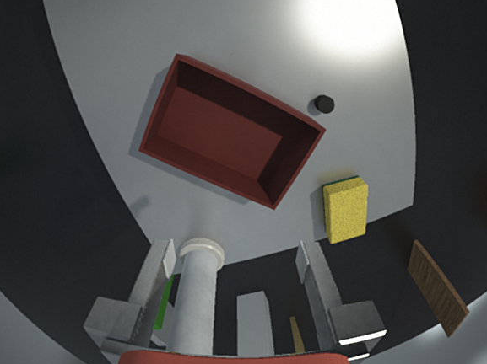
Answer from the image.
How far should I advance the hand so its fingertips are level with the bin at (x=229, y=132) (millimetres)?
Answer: about 262 millimetres
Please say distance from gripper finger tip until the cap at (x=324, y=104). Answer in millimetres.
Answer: about 281 millimetres
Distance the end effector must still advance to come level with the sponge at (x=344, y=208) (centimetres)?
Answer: about 23.6 centimetres
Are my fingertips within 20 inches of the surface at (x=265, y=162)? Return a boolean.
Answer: true
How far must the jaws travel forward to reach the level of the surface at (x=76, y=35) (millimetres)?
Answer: about 254 millimetres
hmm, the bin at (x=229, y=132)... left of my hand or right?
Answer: left
